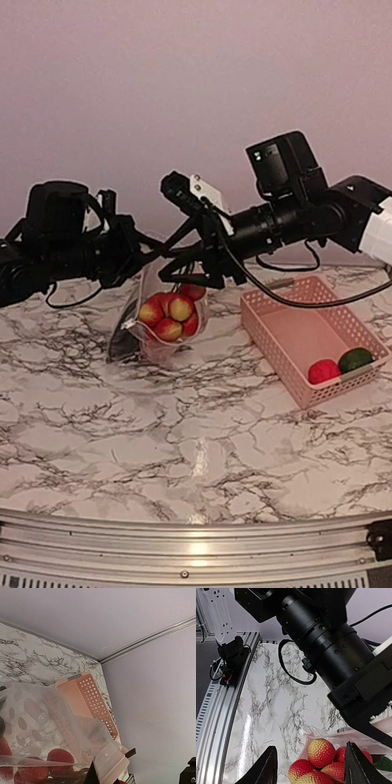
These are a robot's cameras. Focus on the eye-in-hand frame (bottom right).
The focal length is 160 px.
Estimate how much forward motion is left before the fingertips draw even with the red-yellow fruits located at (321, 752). About 5.5 centimeters along the axis.
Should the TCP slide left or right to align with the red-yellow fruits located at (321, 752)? Right for the red-yellow fruits located at (321, 752).
